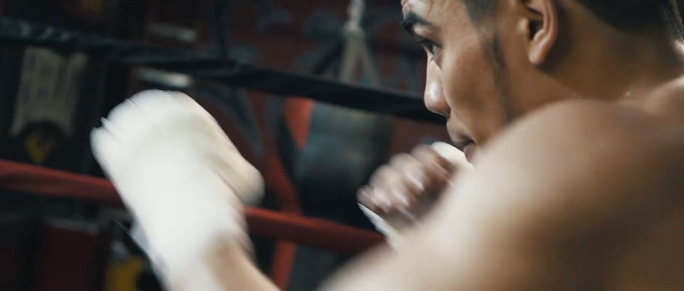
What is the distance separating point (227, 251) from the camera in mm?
616

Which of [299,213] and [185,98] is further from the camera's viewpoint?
[299,213]

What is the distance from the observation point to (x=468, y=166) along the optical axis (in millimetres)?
898

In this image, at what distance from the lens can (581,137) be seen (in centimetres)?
49

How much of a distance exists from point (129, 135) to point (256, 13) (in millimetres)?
2993

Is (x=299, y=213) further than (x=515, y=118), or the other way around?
(x=299, y=213)

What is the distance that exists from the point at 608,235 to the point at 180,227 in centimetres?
36

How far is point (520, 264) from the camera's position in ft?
1.53

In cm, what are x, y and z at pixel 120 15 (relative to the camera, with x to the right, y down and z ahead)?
(-70, -41, 217)

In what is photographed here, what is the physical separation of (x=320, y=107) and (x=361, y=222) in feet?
1.45

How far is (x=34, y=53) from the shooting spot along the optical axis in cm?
211

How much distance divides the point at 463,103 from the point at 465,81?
22 millimetres

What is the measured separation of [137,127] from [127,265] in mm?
2274

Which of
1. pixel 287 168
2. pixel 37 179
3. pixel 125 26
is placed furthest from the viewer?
pixel 287 168

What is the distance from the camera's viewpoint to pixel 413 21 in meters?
0.66

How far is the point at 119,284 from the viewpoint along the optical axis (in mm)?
2822

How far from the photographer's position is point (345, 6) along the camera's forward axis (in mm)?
3697

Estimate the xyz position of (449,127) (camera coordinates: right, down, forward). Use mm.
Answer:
(103, -17, 659)

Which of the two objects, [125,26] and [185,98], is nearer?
[185,98]

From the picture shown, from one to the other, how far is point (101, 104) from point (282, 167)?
0.80 meters

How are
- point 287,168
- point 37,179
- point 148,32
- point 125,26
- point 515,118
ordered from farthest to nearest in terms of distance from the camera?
point 148,32 > point 287,168 > point 125,26 > point 37,179 > point 515,118

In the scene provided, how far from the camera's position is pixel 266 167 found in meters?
3.58

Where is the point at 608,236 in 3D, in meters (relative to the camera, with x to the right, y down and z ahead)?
(0.19, 0.06, 0.48)
